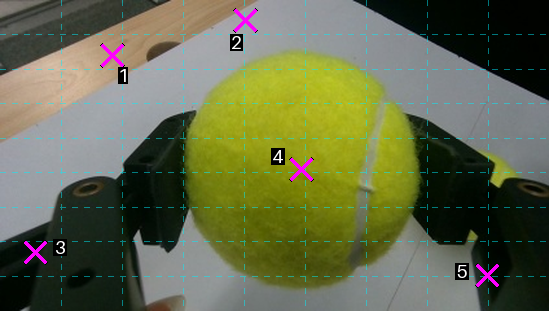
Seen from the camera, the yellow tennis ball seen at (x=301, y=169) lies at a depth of 48 mm.
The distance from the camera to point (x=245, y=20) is 350 mm.
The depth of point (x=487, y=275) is 68 mm.
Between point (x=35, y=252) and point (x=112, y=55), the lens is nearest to point (x=35, y=252).
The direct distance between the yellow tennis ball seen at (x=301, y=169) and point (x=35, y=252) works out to 67 mm.
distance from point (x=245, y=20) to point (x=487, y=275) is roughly 356 mm
